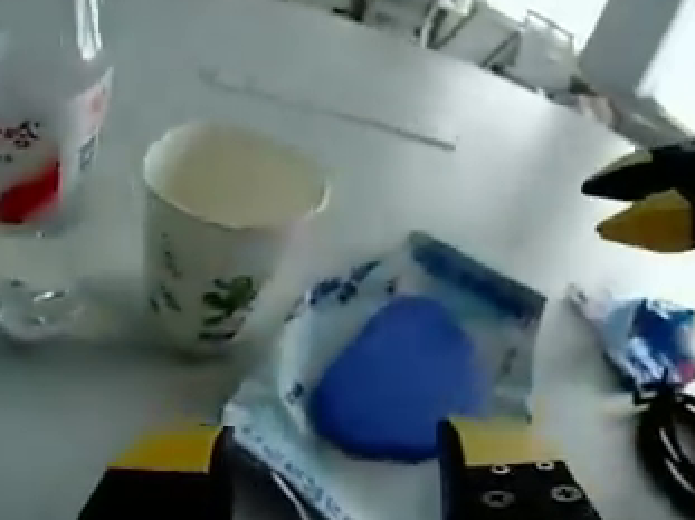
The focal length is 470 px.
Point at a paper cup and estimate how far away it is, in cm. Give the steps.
Pixel: (235, 195)
Opposite edges: (149, 307), (263, 136)
Size in pixels = sqrt((263 - 149)**2 + (307 - 136)**2) = 206 px
Real size ~ 8.7 cm
Depth = focal length * real size / size in pixels = 470 * 8.7 / 206 = 19.8 cm
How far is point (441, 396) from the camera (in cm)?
21.2
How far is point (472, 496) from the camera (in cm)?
7.7
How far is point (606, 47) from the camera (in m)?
2.420
